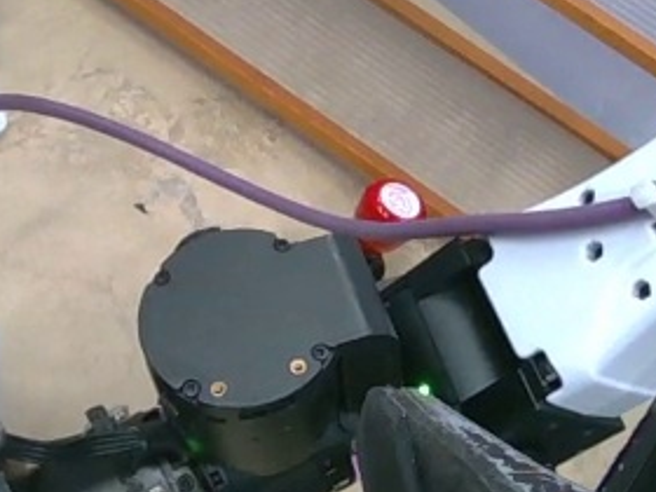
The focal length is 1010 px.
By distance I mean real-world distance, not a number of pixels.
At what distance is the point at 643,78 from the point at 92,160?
0.428 metres

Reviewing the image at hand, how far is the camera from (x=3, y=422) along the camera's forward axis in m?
0.443

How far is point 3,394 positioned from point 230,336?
22.0 cm

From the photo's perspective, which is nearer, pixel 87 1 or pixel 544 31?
pixel 87 1

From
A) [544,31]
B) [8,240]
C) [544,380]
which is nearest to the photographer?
[544,380]

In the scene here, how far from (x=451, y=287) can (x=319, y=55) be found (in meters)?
0.403

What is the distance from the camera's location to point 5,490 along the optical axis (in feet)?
0.973

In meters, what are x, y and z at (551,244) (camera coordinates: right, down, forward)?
(0.066, 0.000, 0.321)

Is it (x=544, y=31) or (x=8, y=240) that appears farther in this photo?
(x=544, y=31)

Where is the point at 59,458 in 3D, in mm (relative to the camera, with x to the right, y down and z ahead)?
(-85, 67, 310)

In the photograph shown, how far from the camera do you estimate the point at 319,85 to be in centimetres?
68.9

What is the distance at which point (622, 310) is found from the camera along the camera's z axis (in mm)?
304

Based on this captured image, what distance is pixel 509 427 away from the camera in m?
0.322

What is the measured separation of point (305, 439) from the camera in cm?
29.6

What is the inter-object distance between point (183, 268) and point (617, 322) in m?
0.125

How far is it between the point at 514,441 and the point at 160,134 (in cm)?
34.2

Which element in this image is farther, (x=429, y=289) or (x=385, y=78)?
(x=385, y=78)

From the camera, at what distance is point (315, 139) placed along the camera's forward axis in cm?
65.4

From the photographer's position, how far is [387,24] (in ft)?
2.510

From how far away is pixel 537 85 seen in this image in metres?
0.766

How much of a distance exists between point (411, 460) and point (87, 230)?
41.6 centimetres

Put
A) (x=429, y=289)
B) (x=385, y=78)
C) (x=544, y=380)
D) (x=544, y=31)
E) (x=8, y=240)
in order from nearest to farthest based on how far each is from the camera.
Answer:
(x=544, y=380) < (x=429, y=289) < (x=8, y=240) < (x=385, y=78) < (x=544, y=31)

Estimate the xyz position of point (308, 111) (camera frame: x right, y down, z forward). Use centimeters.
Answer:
(-1.5, -8.5, 64.1)
